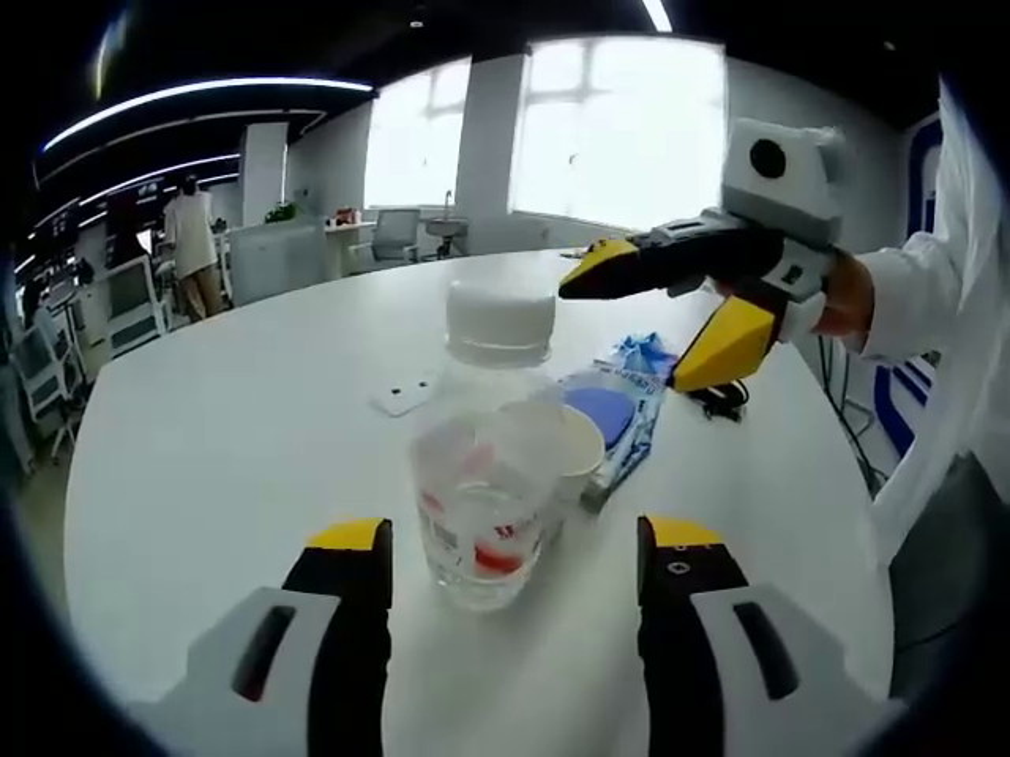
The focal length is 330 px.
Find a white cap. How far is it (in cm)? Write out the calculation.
Pixel: (499, 327)
Opposite edges: (447, 321), (551, 332)
Apparent size = √((551 − 447)² + (332 − 321)²) = 105 px
Actual size ≈ 3.0 cm
Depth = focal length × actual size / apparent size = 330 × 3.0 / 105 = 9.4 cm
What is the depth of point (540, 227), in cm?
261.1
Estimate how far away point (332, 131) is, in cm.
358.3
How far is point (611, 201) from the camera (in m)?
2.248
